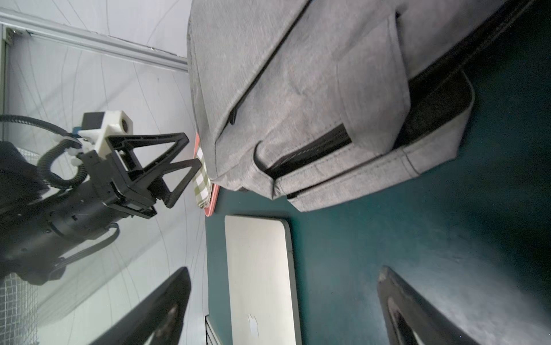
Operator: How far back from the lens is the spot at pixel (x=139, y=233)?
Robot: 51.6cm
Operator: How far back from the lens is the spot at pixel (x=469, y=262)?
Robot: 10.6cm
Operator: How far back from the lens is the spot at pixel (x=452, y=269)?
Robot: 11.1cm
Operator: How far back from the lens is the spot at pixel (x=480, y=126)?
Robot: 10.1cm
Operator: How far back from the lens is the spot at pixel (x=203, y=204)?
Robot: 51.4cm
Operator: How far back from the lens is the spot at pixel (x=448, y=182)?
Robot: 11.2cm
